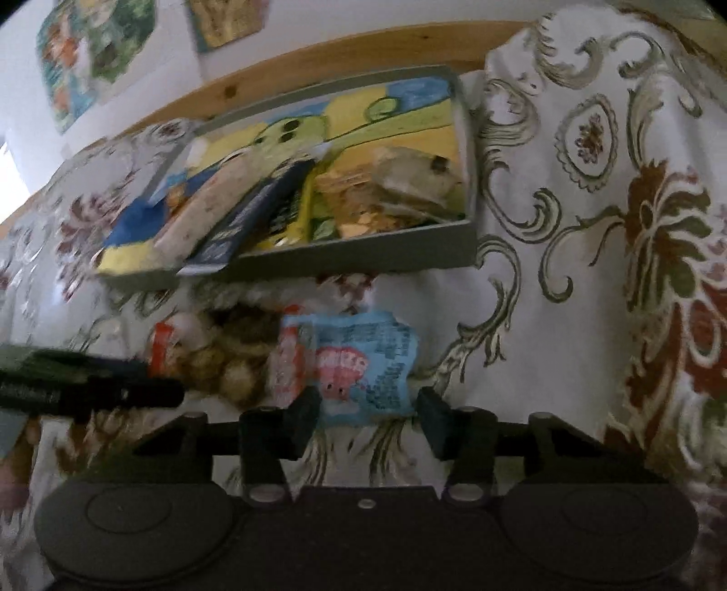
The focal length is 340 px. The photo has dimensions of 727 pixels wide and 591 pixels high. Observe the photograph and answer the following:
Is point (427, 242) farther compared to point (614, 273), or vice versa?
point (427, 242)

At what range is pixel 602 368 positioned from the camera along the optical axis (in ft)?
0.41

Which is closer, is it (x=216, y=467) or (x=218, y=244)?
(x=216, y=467)

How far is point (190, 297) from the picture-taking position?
247 millimetres

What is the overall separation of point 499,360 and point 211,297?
0.20 metres

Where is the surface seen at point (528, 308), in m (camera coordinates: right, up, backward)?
(0.089, 0.003, -0.173)

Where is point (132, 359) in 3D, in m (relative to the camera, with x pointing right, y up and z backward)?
(-0.182, -0.035, -0.217)

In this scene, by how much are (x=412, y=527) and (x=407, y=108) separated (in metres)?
0.34

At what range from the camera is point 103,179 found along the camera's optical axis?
0.34 meters

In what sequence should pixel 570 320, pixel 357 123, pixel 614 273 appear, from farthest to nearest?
pixel 357 123 → pixel 570 320 → pixel 614 273

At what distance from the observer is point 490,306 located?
18.3cm

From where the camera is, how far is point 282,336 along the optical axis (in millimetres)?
205

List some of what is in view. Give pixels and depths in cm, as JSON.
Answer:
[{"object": "tray", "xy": [364, 259], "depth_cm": 20.1}, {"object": "wooden rail", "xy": [318, 59], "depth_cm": 34.9}, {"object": "small blue snack packet", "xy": [368, 368], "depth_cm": 15.9}, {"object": "floral tablecloth", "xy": [591, 273], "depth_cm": 15.0}]

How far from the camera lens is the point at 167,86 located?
443 mm

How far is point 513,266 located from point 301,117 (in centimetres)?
29.9

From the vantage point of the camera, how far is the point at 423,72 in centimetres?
29.4

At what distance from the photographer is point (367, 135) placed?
289 mm

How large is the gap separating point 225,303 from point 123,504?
196mm
